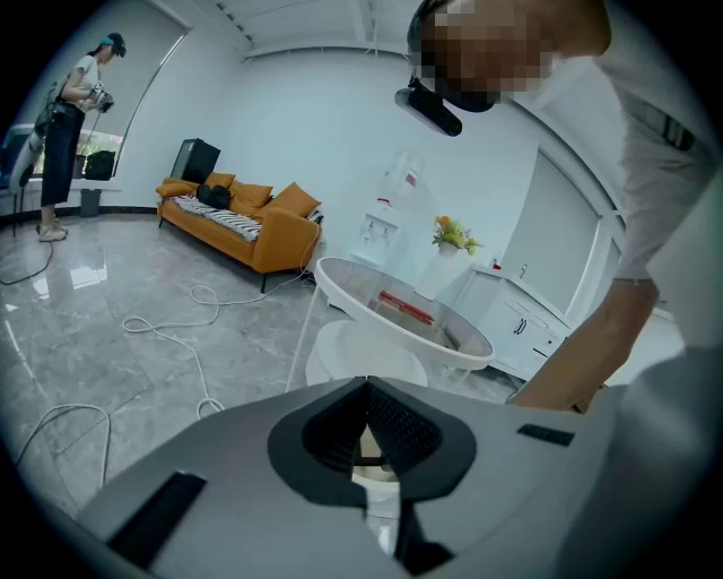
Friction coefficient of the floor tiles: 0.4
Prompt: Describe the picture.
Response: A fisheye view from a gripper shows a bright room with an orange sofa, a round glass-topped table, white cabinets and two people wearing headgear.

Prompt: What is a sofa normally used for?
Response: It is used for sitting or lounging on.

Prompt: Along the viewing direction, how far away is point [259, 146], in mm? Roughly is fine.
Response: 1320 mm

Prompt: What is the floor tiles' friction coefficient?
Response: It is 0.4.

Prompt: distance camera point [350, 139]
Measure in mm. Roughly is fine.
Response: 1229 mm

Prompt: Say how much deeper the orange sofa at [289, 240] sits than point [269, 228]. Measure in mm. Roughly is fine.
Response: 205 mm

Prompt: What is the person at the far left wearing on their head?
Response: It is a dark headset.

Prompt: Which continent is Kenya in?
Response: Kenya is in Africa.

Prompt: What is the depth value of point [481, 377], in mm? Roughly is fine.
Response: 1180 mm

